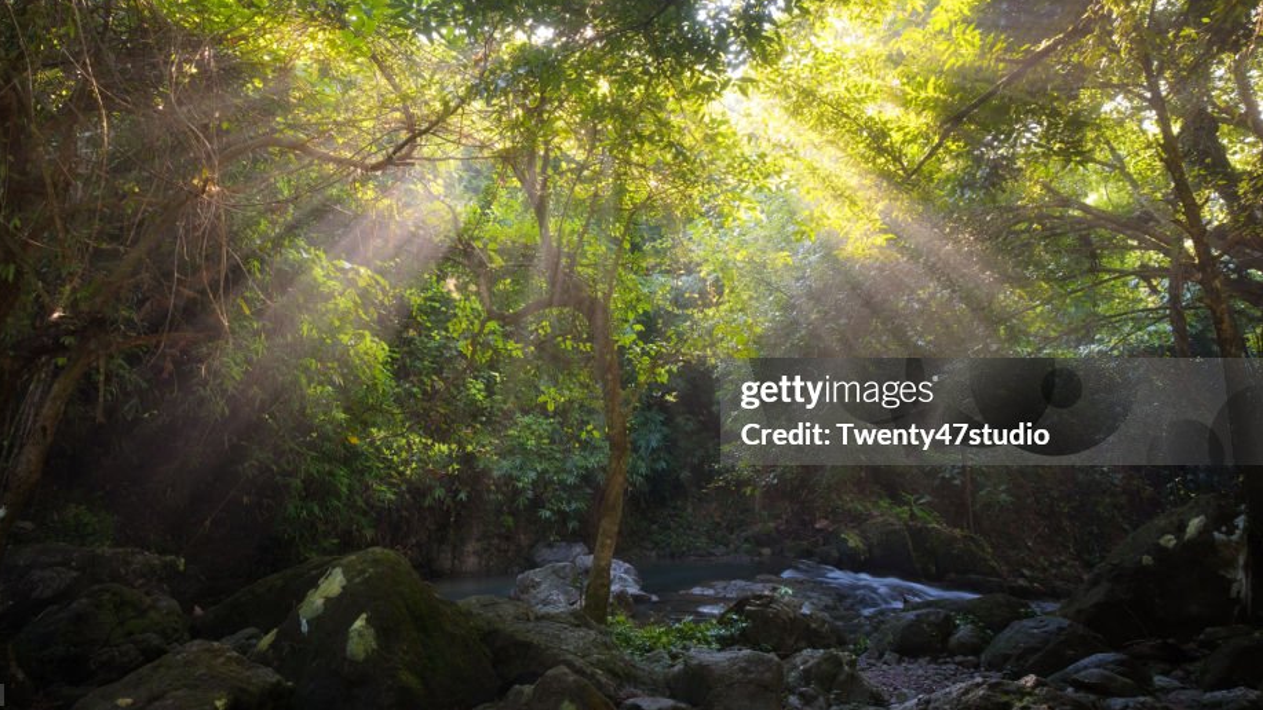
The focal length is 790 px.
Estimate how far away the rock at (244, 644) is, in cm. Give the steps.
Edges: (222, 637), (254, 653)
True size ≈ 26.7 cm
Size in pixels = sqrt((254 - 222)^2 + (653 - 637)^2) = 36 px
Distance from the camera = focal length * true size / size in pixels = 790 * 26.7 / 36 = 585.9 cm
